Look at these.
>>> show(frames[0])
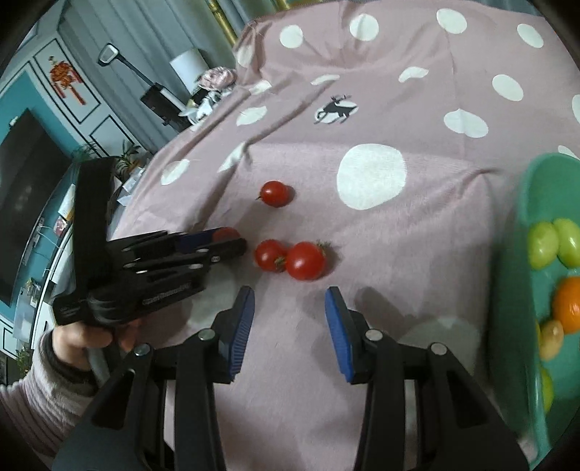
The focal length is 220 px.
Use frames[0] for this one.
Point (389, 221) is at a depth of 0.17 m.
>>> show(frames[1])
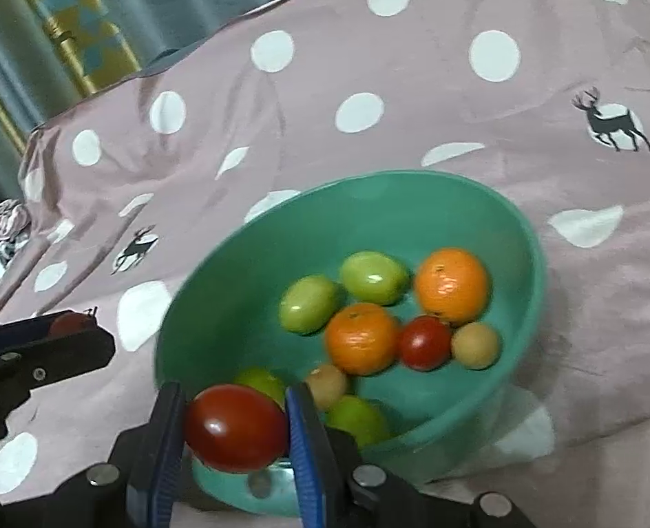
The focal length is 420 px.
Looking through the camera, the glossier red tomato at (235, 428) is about 0.10 m away.
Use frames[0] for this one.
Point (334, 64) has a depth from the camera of 0.40 m.
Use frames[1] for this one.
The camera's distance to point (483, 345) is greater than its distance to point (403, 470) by 0.08 m.
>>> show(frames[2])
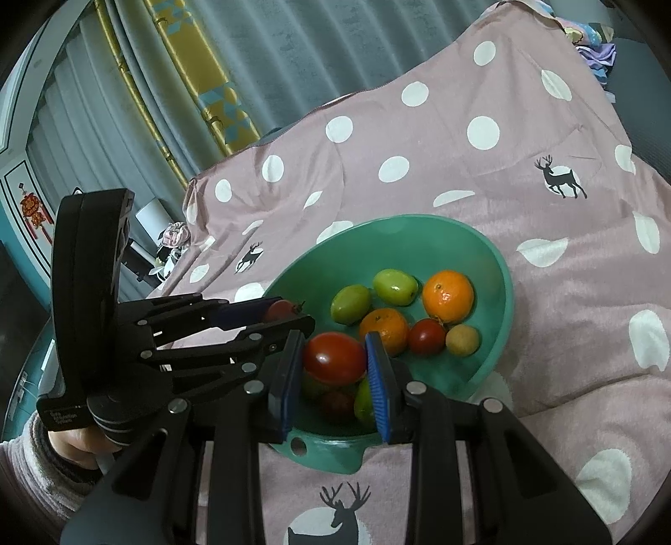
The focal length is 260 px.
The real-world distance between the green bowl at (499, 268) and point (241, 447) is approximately 0.16 m.
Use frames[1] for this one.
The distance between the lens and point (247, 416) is 0.10 m.
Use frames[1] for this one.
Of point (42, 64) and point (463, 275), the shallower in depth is point (463, 275).
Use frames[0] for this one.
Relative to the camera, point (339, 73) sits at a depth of 0.40 m.
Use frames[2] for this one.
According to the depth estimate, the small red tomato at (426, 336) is 0.19 m from the camera.
